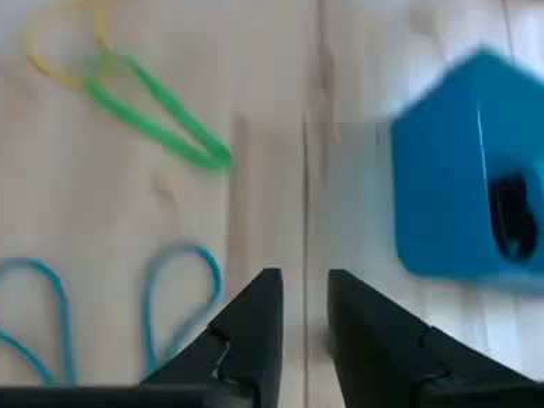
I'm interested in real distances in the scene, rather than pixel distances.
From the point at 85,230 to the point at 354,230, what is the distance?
0.143 m

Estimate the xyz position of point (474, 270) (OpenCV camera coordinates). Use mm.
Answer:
(100, 33, 225)

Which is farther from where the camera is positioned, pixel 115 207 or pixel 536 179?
pixel 536 179

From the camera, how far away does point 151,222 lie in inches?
7.85

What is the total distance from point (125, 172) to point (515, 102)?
0.243 m

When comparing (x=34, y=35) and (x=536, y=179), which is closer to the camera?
(x=34, y=35)

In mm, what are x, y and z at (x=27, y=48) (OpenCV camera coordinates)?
(-102, -65, 192)

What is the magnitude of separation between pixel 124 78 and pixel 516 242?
0.838 feet

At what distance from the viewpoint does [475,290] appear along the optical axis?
299 mm

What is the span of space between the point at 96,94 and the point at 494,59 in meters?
0.212

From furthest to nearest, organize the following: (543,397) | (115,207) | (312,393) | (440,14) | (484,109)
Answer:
(440,14) > (484,109) > (312,393) > (115,207) > (543,397)

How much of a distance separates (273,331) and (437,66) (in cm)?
32.0

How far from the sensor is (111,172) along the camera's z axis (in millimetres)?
196

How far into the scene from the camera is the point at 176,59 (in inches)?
8.98

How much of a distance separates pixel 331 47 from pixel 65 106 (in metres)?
0.166

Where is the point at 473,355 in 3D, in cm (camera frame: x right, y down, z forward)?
(3.0, 2.2, 6.7)

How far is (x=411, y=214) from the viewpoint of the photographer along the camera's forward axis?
264 mm

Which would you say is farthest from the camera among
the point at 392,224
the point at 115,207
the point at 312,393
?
the point at 392,224

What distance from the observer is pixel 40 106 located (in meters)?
0.188

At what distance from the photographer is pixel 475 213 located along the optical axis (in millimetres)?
221

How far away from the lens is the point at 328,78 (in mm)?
279

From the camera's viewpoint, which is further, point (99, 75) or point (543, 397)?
point (99, 75)

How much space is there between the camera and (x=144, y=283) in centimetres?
19.1
